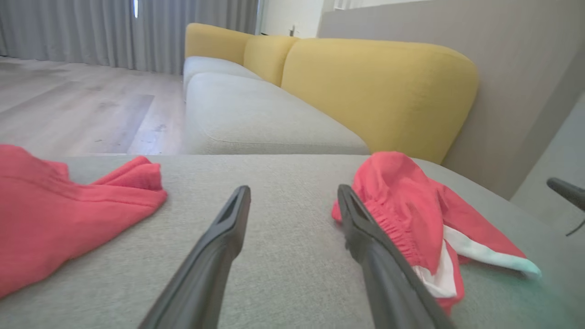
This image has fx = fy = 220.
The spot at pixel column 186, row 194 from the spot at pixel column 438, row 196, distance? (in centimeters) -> 31.9 cm
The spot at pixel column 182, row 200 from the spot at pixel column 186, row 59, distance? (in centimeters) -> 264.6 cm
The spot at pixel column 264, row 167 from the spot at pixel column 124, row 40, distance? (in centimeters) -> 343.4 cm
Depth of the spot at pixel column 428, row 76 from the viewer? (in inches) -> 25.7 in
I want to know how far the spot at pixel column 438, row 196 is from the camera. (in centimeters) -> 29.5 cm
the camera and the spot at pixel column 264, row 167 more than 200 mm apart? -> yes
